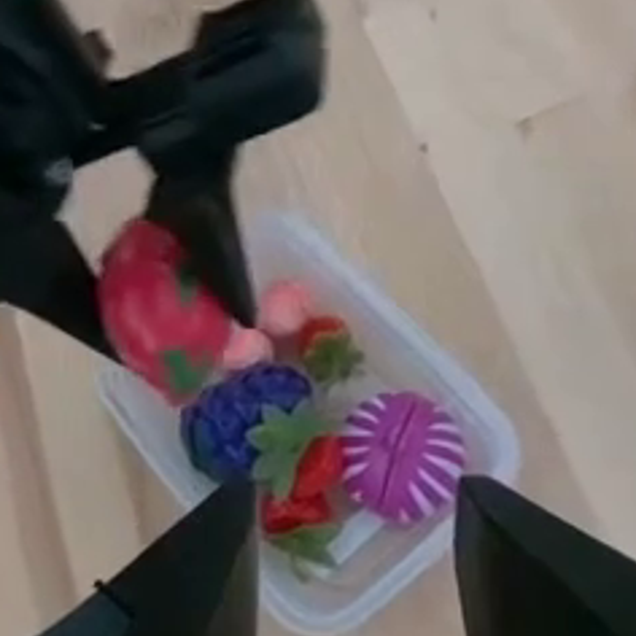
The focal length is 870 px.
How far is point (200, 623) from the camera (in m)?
0.068
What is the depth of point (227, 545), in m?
0.084
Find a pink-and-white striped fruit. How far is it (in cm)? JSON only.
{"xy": [402, 443], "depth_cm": 35.7}
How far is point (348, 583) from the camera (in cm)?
36.7
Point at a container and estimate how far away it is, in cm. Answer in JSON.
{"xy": [324, 605], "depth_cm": 34.7}
